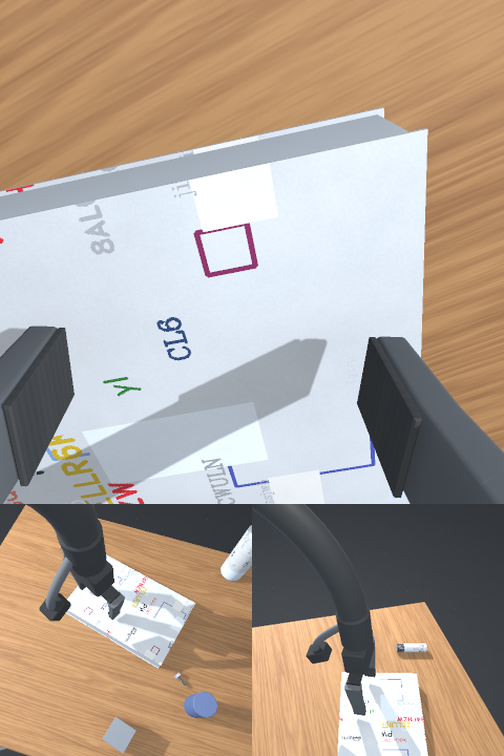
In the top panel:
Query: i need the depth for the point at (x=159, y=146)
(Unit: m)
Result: 0.125
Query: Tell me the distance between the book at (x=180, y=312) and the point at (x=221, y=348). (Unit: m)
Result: 0.018
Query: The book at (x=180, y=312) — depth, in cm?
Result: 12.0
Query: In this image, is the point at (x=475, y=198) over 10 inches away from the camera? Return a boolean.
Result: False
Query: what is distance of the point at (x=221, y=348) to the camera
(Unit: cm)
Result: 12.8
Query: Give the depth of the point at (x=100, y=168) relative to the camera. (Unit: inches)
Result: 5.0
